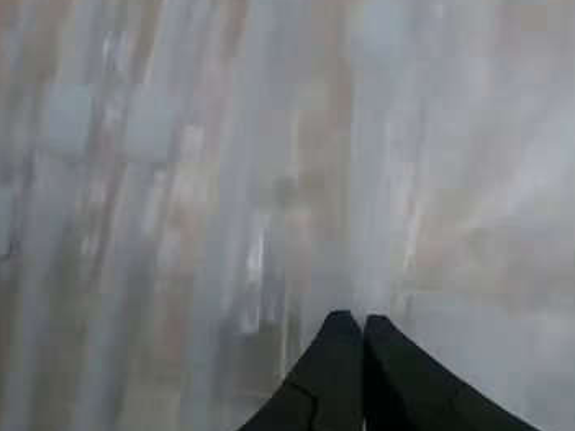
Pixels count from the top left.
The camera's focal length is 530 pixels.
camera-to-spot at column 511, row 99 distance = 0.12 meters.
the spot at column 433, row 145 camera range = 0.12 meters.
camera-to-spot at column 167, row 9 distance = 0.12 meters.
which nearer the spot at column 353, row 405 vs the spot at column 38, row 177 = The spot at column 353, row 405.
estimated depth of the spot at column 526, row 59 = 0.12 meters.
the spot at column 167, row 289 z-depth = 0.11 meters.
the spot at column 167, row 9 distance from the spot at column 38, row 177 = 0.05 meters.
